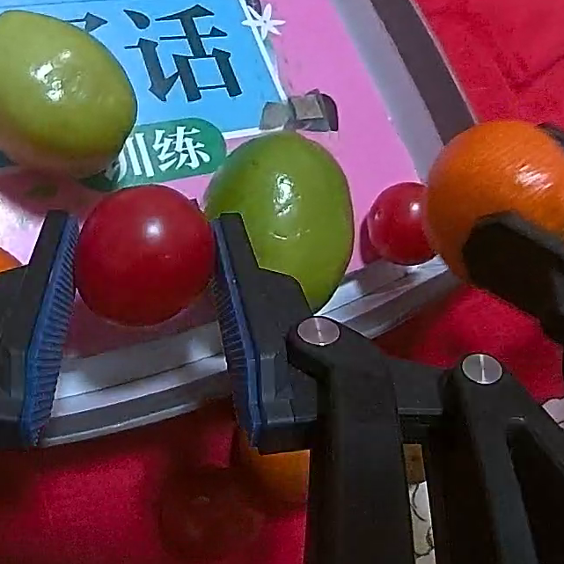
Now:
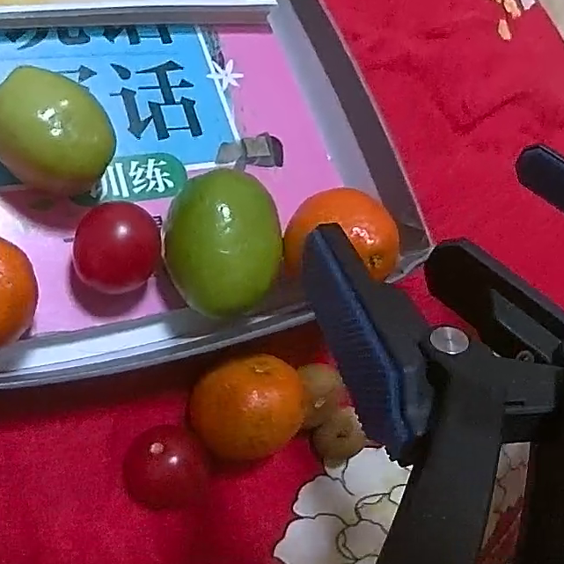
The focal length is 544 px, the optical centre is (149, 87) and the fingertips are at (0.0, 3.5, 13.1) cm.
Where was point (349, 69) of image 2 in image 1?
[410, 13]
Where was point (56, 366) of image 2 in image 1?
[70, 400]
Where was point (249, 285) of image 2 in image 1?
[315, 280]
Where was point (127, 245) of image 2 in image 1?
[158, 238]
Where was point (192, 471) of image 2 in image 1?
[239, 514]
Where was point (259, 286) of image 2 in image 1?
[326, 281]
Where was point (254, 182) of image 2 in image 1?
[318, 148]
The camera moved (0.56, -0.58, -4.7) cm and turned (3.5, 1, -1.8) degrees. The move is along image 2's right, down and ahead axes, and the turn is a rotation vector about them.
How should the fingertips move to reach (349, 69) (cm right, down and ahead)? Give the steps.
Match in image 1: (410, 13)
Lens distortion: too large to triangulate
Depth by eye: about 25.7 cm
Right of the camera: about 9.9 cm
Down from the camera: about -0.9 cm
From the fingertips = (right, down, depth) - fingertips = (9.9, -0.9, 25.7) - (0.0, 3.5, 13.1) = (9.9, -4.4, 12.6) cm
Between the fingers? no
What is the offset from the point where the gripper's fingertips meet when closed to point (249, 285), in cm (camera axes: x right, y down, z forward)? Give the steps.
Match in image 1: (315, 280)
Lens distortion: too large to triangulate
Depth by eye: about 17.3 cm
Right of the camera: about 3.4 cm
Down from the camera: about 6.7 cm
From the fingertips = (right, down, depth) - fingertips = (3.4, 6.7, 17.3) - (0.0, 3.5, 13.1) = (3.4, 3.2, 4.2) cm
Between the fingers? no
